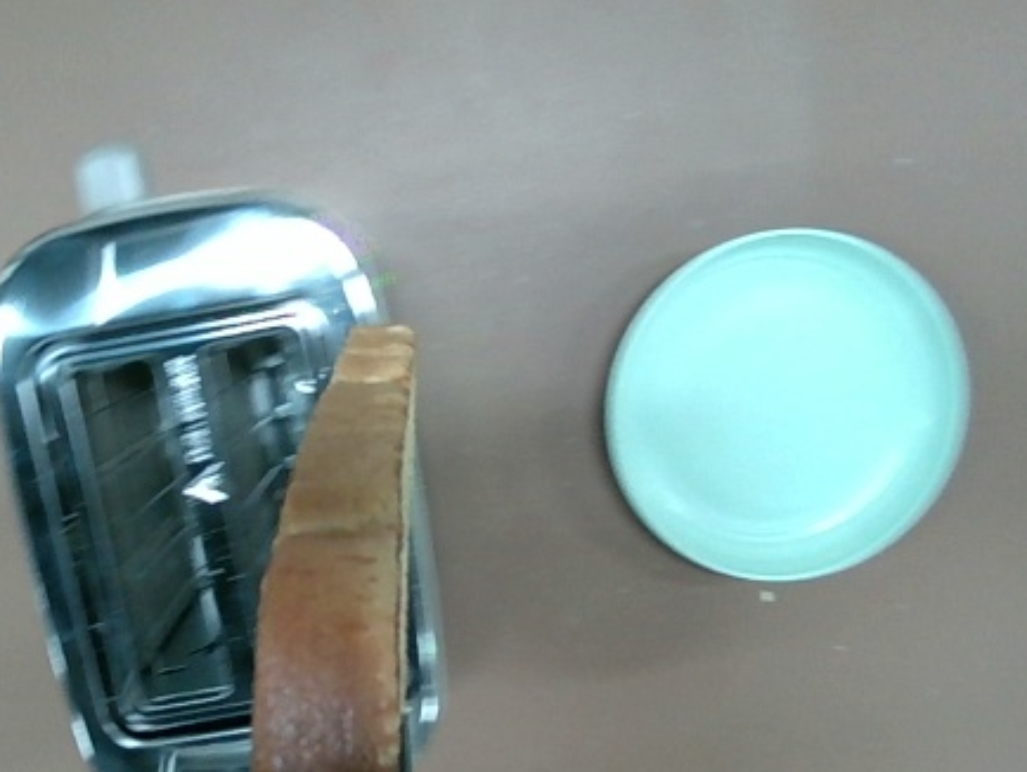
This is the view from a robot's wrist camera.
**Please determine how far apart the bread @ 330,652 and the plate @ 786,391 are. I need it in mm. Reply in plain English.**
Estimated: 471 millimetres.

**Measured side to side, is the plate @ 786,391 larger than 100 millimetres?**
Yes.

**How far from the camera would you say the plate @ 786,391 is in mm? Reply in plain English.**
Somewhere near 523 millimetres.

